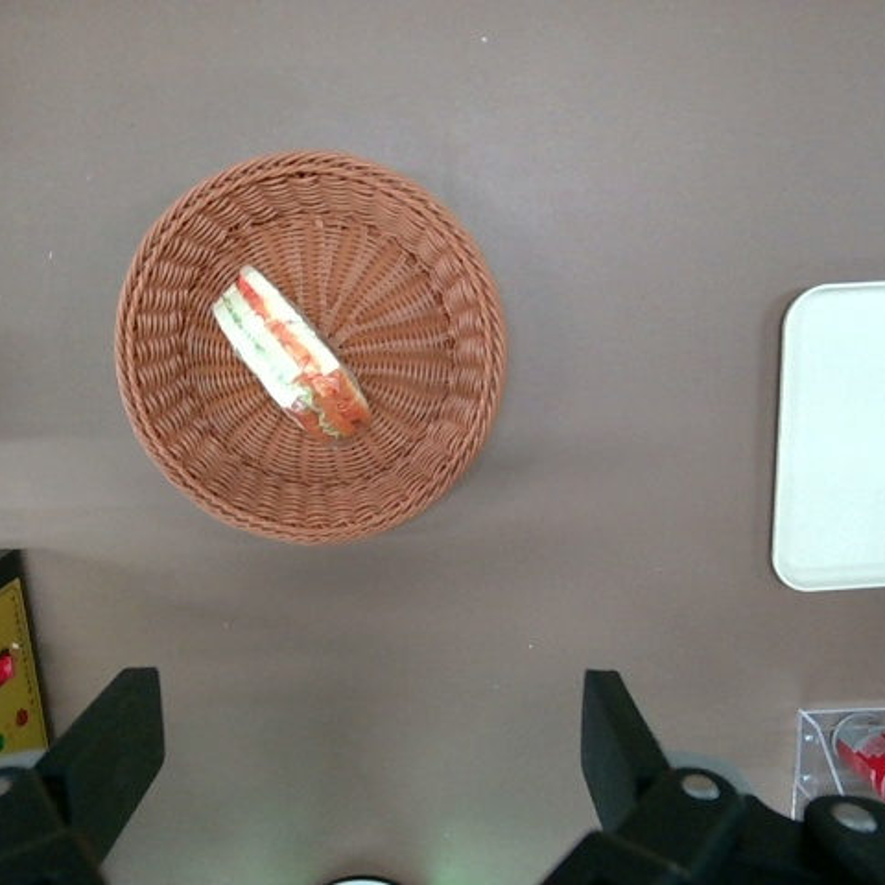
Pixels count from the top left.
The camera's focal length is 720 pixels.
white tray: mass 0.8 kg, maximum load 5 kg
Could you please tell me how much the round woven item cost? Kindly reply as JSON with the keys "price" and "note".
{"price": null, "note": "The price can't be told from the photo."}

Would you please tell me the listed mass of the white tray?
0.8 kg

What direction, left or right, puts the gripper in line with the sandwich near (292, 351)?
That's left.

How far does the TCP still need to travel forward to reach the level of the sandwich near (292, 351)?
Estimated 34.0 centimetres.

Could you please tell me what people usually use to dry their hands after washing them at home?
A towel.

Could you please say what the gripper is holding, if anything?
Nothing, it appears empty.

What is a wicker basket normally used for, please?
It is normally used for holding, carrying or serving things such as food.

